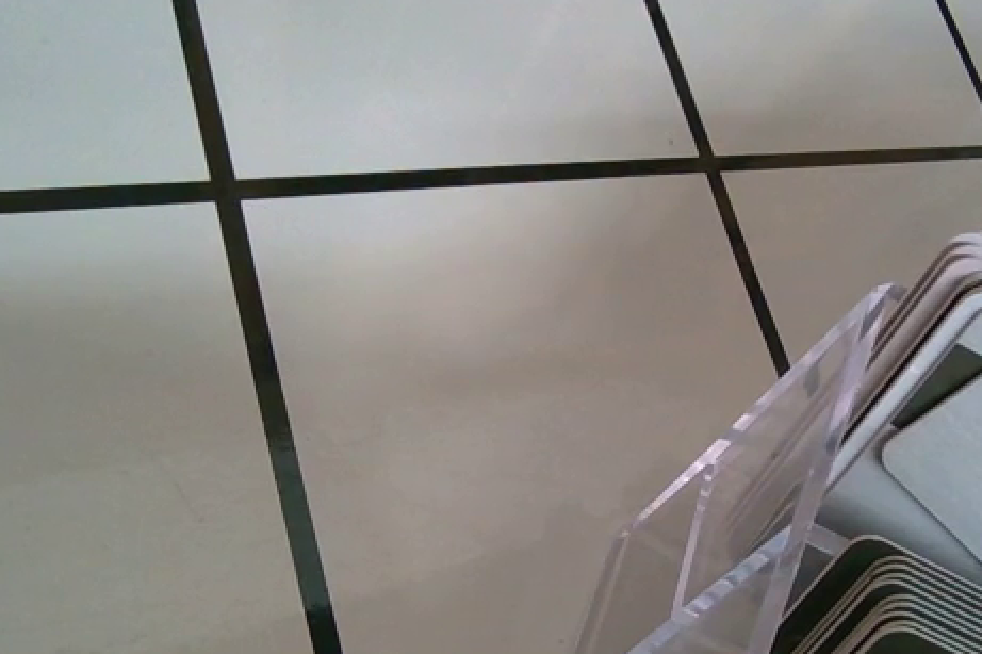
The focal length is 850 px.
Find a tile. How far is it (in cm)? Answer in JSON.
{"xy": [382, 35], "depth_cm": 16.4}
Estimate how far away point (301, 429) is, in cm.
13.6
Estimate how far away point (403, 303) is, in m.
0.149
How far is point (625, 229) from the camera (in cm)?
17.3
